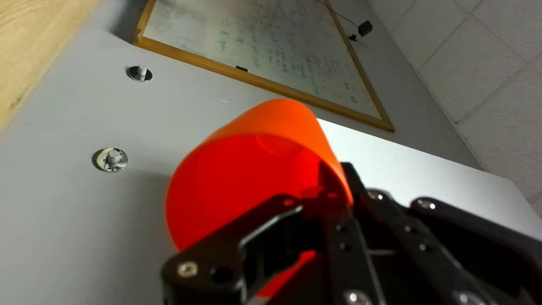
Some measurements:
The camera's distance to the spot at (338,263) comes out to 0.081 meters.
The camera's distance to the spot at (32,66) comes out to 0.354 meters.
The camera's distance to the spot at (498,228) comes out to 0.105 meters.
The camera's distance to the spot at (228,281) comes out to 0.087 meters.
